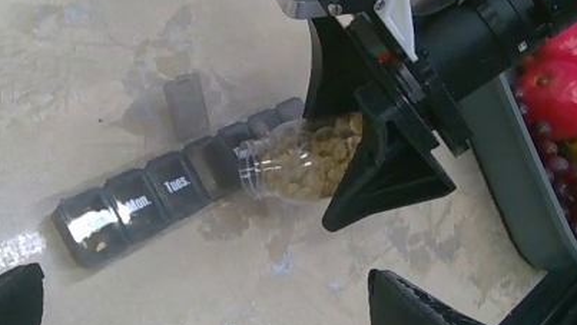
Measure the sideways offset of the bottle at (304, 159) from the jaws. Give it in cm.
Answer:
5.0 centimetres right
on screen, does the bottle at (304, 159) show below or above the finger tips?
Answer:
above
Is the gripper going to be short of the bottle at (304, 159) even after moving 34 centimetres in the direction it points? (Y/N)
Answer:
N
